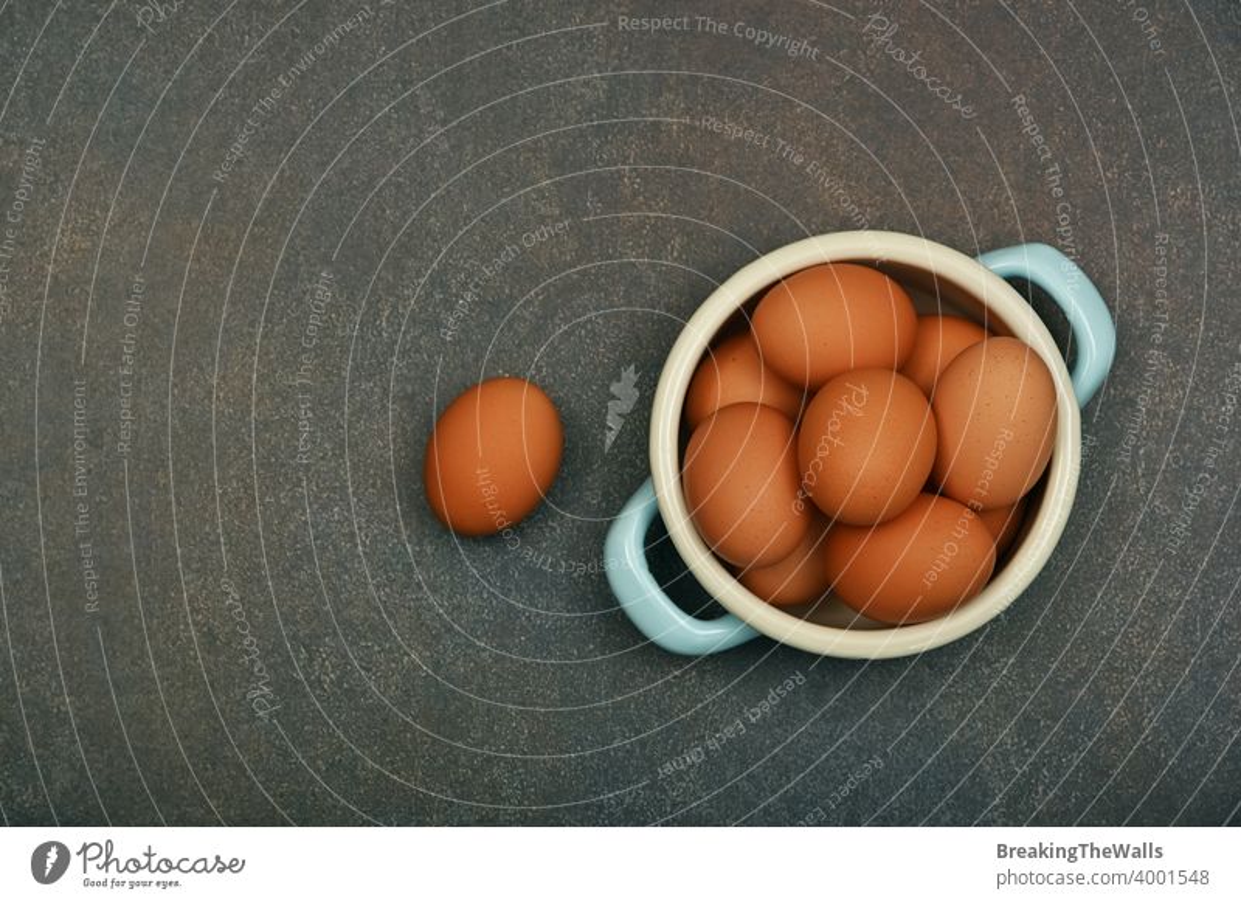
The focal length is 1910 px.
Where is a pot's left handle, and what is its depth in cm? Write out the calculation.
Position in the image: (653, 595)
Opposite edges: (613, 522), (705, 653)
Span in the image = sqrt((705 - 613)^2 + (653 - 522)^2) = 160 px
True span ≈ 5.7 cm
Distance = focal length * true span / span in the image = 1910 * 5.7 / 160 = 68.0 cm
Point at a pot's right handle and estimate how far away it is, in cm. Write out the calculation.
Position in the image: (1068, 301)
Opposite edges: (1023, 245), (1108, 370)
Span in the image = sqrt((1108 - 1023)^2 + (370 - 245)^2) = 151 px
True span ≈ 5.4 cm
Distance = focal length * true span / span in the image = 1910 * 5.4 / 151 = 68.3 cm
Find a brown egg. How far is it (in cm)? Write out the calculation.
Position in the image: (911, 562)
Opposite edges: (829, 579), (995, 545)
Span in the image = sqrt((995 - 829)^2 + (579 - 545)^2) = 169 px
True span ≈ 5.6 cm
Distance = focal length * true span / span in the image = 1910 * 5.6 / 169 = 63.3 cm
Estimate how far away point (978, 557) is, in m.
0.629
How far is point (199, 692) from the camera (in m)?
0.718
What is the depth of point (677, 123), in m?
0.728
